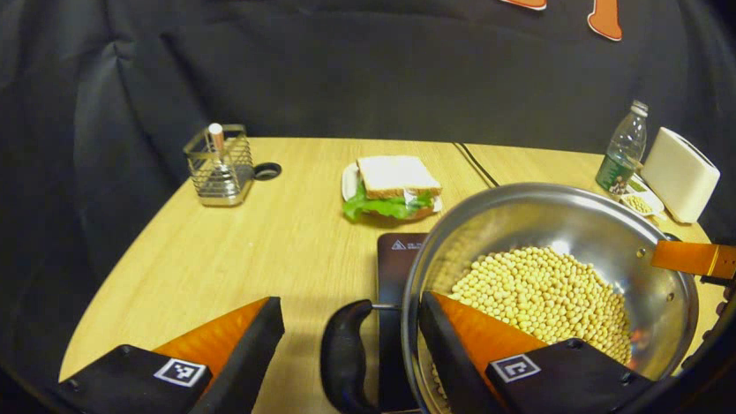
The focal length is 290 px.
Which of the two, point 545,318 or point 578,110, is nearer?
point 545,318

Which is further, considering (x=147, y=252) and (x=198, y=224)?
(x=198, y=224)

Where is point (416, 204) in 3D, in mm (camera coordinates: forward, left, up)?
(361, -63, 3)

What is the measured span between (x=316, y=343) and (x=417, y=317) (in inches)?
5.43

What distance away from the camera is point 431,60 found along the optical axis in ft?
1.612

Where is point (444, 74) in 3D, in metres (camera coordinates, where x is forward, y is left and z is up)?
(0.511, -0.166, 0.305)

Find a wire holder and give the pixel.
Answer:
[221,161]

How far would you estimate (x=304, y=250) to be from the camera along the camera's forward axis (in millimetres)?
331

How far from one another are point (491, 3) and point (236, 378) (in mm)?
690

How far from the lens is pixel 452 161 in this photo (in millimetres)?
507

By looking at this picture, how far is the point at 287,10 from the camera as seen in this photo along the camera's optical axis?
0.420 meters

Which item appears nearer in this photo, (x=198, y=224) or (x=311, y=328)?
(x=311, y=328)

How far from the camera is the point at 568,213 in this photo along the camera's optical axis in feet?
0.708

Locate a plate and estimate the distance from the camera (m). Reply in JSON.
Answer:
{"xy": [350, 181], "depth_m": 0.436}

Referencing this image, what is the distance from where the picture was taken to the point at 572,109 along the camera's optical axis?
0.539m

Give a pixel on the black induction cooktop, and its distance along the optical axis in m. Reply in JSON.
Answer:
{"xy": [394, 262], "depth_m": 0.263}

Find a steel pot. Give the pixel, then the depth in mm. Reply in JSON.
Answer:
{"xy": [527, 218], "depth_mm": 223}

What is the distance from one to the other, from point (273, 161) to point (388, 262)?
1.138ft

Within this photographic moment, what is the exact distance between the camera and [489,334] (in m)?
0.102

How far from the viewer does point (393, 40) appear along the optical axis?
1.524 ft

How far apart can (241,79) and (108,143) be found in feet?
1.203
